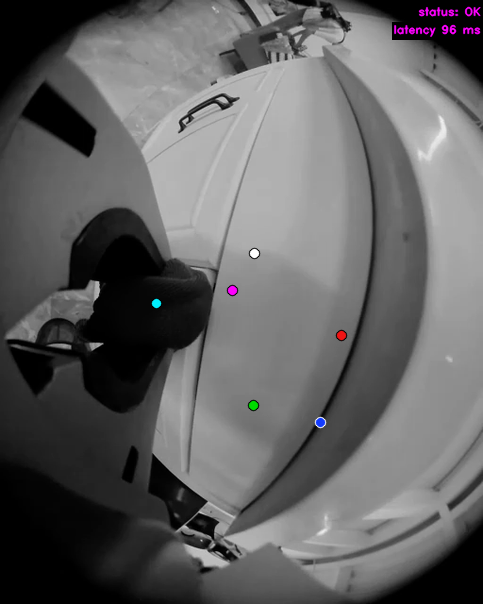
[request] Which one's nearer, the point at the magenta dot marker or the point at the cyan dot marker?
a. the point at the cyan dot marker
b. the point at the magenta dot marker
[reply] a
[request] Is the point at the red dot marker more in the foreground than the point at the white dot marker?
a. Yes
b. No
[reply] a
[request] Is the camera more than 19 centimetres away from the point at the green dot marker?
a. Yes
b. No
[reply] b
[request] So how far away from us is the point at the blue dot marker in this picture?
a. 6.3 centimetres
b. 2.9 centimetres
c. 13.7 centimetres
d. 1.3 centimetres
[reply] a
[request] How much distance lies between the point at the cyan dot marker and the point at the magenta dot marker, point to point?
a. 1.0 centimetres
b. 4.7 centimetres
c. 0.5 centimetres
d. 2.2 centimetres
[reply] b
